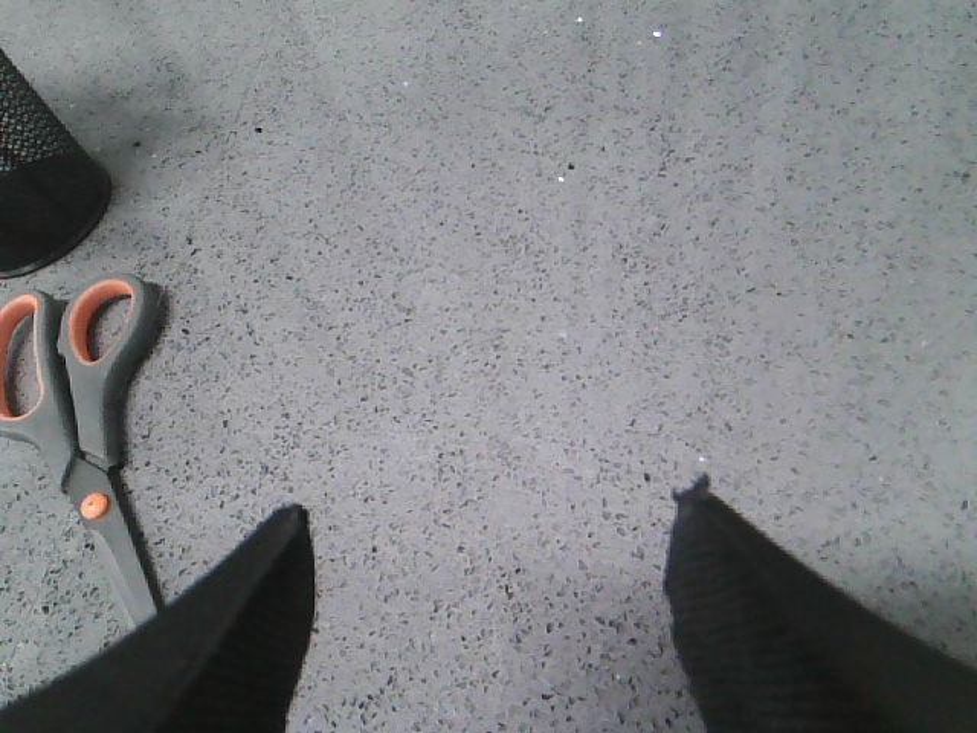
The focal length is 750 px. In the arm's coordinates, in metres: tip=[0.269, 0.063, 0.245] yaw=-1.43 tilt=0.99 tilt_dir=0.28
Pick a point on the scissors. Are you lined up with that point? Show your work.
Scissors: at (72, 420)
Going straight down, the gripper lands at: (595, 704)
Offset right in the image ≈ -0.196 m
Offset up in the image ≈ 0.115 m
Image right, in the arm's axes = (cos(yaw), sin(yaw)) = (cos(-1.43), sin(-1.43)) = (0.140, -0.990)
Image up, in the arm's axes = (-sin(yaw), cos(yaw)) = (0.990, 0.140)
Move = offset right × image right + offset up × image up = -0.196 × (0.140, -0.990) + 0.115 × (0.990, 0.140) = (0.086, 0.210) m
New position = tip + move = (0.269, 0.063) + (0.086, 0.210) = (0.355, 0.273) m
Distance to move = √(0.086² + 0.210²) = 0.227 m
Lined up (within 0.02 m)? 0.227 ≥ 0.02, so no
